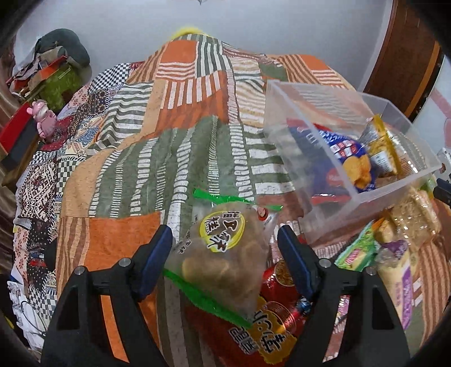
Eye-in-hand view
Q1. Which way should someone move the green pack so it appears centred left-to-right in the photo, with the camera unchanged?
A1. Left

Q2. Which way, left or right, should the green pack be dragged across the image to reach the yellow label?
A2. Left

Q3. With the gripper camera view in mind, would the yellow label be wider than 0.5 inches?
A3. Yes

